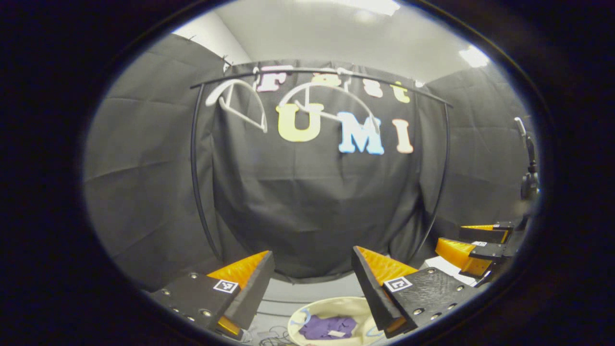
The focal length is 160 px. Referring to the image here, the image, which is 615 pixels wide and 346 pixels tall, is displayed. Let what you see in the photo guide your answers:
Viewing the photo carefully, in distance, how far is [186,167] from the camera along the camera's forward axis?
2.629ft

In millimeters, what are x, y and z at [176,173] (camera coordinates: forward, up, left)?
(709, 10, 831)

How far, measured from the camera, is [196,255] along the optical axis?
0.70 metres

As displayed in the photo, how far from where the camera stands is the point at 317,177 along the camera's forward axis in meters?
0.87

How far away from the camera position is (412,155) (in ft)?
3.04

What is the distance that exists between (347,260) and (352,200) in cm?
54.7

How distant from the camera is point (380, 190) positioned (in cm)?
88.5

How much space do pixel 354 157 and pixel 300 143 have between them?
0.34 m

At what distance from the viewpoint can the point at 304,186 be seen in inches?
34.34

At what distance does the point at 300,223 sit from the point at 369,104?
1.02 metres

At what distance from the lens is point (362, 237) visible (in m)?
0.90

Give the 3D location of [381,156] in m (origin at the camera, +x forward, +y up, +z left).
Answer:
(0.899, 0.133, -0.474)

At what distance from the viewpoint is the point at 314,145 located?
88.7 centimetres

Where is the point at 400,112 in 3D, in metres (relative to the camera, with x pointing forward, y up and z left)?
(0.897, 0.519, -0.687)

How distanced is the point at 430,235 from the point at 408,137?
0.93 metres

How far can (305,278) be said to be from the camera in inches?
41.00

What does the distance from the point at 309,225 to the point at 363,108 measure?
95.3 cm

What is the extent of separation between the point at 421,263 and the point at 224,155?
73.67 inches
